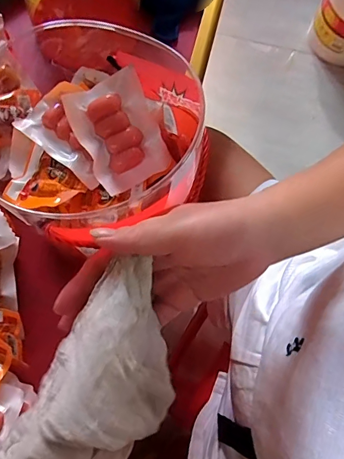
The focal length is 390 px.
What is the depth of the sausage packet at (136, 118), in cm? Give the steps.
Edges: (96, 85), (143, 183)
Real size: about 8.9 cm
Apparent size = sqrt((143 - 96)^2 + (183 - 85)^2) = 109 px
Depth = focal length * real size / apparent size = 390 * 8.9 / 109 = 31.8 cm
